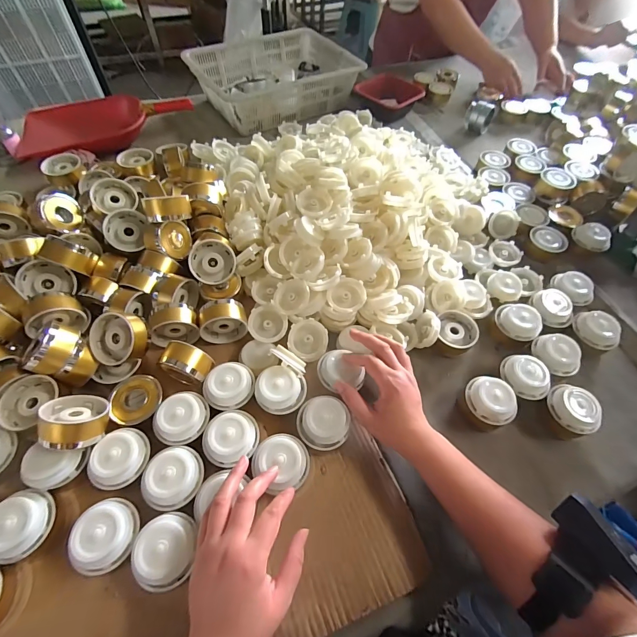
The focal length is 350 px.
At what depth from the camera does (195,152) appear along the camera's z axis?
2.388ft

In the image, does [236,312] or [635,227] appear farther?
[635,227]

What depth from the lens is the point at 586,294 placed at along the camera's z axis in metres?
0.555

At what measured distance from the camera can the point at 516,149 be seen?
30.91 inches

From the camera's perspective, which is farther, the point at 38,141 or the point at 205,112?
the point at 205,112

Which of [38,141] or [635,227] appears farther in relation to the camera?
[38,141]

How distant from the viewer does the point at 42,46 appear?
64.53 inches

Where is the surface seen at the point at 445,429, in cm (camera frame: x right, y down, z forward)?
(17.0, 14.8, 46.0)

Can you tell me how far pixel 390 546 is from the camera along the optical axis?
0.391 m

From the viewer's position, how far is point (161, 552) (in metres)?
0.336

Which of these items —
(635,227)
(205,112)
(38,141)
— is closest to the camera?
(635,227)

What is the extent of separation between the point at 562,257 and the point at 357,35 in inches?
91.47

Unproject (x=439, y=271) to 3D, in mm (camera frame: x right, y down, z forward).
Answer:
(204, -79, 581)

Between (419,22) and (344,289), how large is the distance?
1028mm

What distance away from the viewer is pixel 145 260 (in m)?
0.525

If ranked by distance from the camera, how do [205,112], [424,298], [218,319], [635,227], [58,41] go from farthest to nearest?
1. [58,41]
2. [205,112]
3. [635,227]
4. [424,298]
5. [218,319]

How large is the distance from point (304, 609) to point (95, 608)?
0.212 meters

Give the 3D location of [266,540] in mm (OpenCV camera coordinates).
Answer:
(-47, 200, 310)

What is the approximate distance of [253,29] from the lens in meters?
1.906

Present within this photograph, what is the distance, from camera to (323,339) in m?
0.502

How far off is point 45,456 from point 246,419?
0.217m

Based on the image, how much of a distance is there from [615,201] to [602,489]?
1.804 feet

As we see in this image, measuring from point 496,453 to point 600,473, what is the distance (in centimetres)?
13.2
